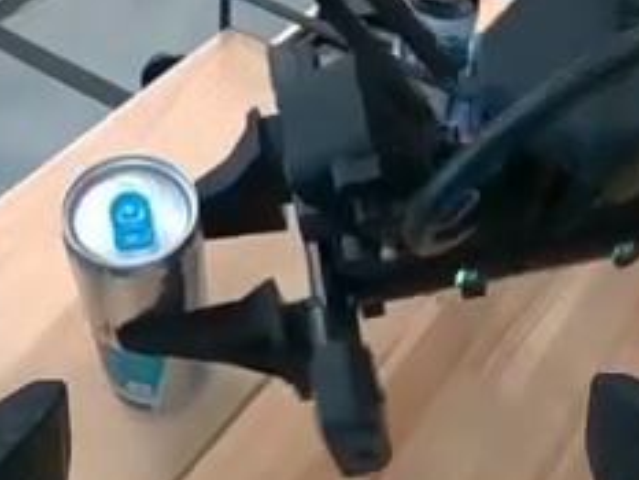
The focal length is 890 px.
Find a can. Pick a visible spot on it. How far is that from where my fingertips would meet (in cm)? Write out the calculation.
Where the fingertips would meet: pixel (326, 426), depth ~ 11.0 cm
Can: pixel (133, 218), depth ~ 33.1 cm
Ahead = object depth - fingertip depth = 33.1 - 11.0 = 22.1 cm
Right of the fingertips ~ -5.1 cm
Down from the fingertips ~ -3.8 cm
Straight-line distance = sqrt(ahead**2 + right**2 + down**2) = sqrt(22.1**2 + (-5.1)**2 + (-3.8)**2) = 23.0 cm
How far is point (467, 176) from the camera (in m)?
0.275
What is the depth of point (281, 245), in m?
0.496
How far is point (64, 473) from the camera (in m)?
0.103
